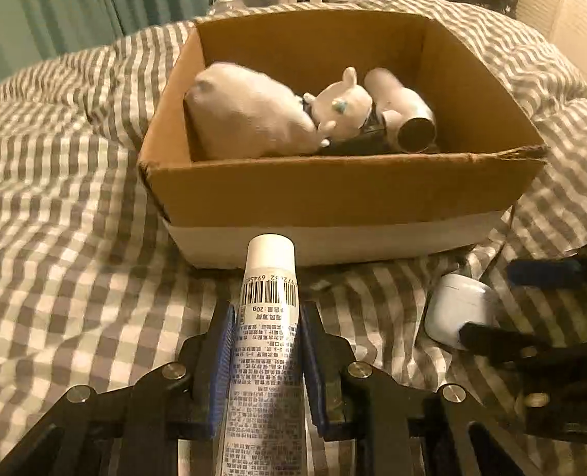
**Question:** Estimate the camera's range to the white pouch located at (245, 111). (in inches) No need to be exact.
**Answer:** Depth: 7 inches.

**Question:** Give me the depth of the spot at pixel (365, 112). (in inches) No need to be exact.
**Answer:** About 8 inches from the camera.

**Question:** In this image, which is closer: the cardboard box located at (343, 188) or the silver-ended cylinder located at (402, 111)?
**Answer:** The cardboard box, I think.

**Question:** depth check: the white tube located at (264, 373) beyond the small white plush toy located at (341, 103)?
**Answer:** No.

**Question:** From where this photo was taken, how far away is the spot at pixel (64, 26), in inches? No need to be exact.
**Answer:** Its depth is about 38 inches.

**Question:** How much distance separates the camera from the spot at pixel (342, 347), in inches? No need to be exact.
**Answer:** Depth: 4 inches.

